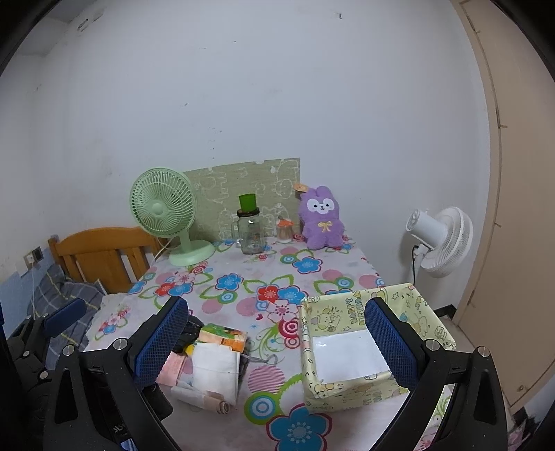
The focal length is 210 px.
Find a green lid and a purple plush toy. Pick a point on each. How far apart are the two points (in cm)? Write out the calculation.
Green lid: at (247, 201), depth ≈ 63.7 cm
Purple plush toy: at (318, 210), depth ≈ 67.5 cm
Difference in the image plane ≈ 22.5 cm
Depth difference = 67.5 − 63.7 = 3.8 cm
Total distance = √(difference in the image plane² + depth difference²) = √(22.5² + 3.8²) = 22.8 cm
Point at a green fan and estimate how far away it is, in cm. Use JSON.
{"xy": [162, 199], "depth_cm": 52.5}
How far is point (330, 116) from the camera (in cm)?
65.2
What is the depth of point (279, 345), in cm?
34.5
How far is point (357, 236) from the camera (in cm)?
82.5
